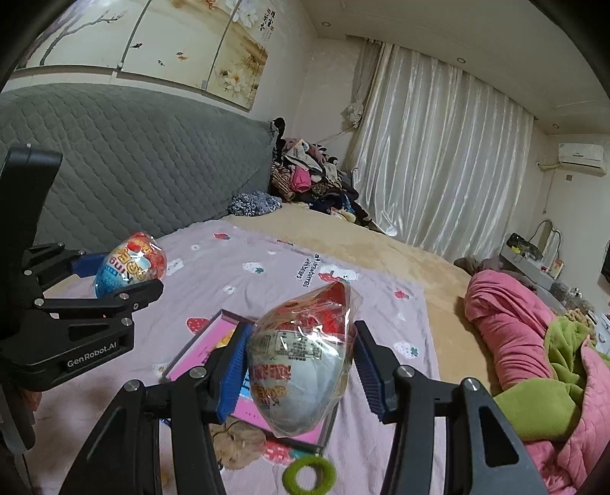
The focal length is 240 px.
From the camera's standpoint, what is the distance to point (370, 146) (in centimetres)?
223.9

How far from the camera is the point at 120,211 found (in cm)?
61.4

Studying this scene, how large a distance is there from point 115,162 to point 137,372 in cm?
66.1

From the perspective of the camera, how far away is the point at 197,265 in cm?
68.7

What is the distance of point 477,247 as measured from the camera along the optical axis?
2.35 m

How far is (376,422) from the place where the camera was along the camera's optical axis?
1.186ft

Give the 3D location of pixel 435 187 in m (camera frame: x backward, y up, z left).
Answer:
(-2.214, 0.878, -1.482)

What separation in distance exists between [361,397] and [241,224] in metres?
0.96

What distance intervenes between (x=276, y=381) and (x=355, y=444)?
37.0 centimetres

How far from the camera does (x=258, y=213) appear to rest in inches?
52.15

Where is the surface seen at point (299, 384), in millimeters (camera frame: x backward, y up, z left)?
(-81, -45, 1)

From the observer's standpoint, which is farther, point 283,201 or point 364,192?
point 364,192

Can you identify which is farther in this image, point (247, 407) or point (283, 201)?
point (283, 201)

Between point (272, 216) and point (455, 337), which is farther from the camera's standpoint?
point (272, 216)

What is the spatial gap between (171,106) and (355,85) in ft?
7.56

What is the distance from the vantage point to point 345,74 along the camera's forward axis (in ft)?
6.75

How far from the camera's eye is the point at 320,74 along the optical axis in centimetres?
212.5

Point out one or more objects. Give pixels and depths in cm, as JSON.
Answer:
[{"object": "red egg", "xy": [301, 366], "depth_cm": 8.4}]
